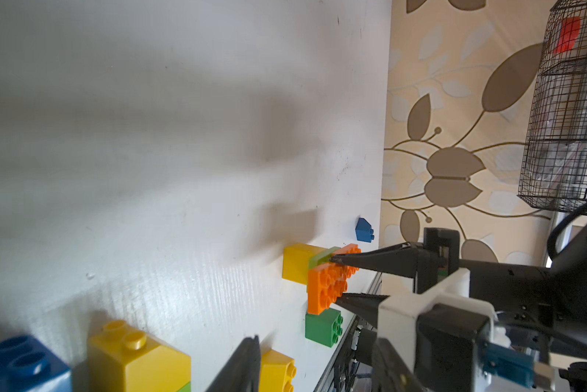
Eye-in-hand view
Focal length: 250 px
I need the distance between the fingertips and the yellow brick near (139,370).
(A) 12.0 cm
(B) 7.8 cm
B
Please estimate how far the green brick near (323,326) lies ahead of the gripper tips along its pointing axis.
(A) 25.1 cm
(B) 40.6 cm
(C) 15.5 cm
C
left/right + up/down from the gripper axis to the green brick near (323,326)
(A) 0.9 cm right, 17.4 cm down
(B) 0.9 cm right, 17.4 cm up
A
